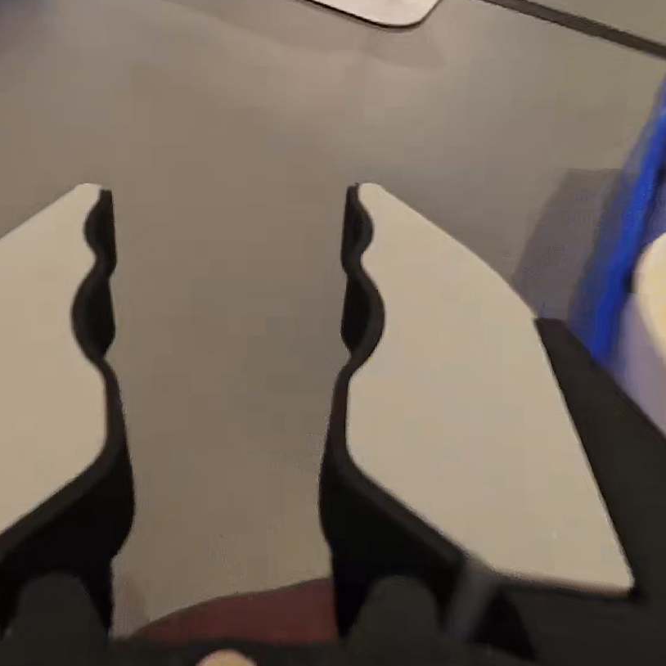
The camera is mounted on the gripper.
| farthest of the point at (x=278, y=180) and the point at (x=277, y=447) | the point at (x=278, y=180) |
| 3D distance between the point at (x=136, y=118) and the point at (x=582, y=263) | 10.1in |
| the point at (x=278, y=180) / the point at (x=277, y=447) distance | 6.1in |
| the point at (x=136, y=118) distance from viewpoint | 14.2in |
| foreground pick, the point at (x=582, y=263) vs the point at (x=94, y=204) | the point at (x=94, y=204) |
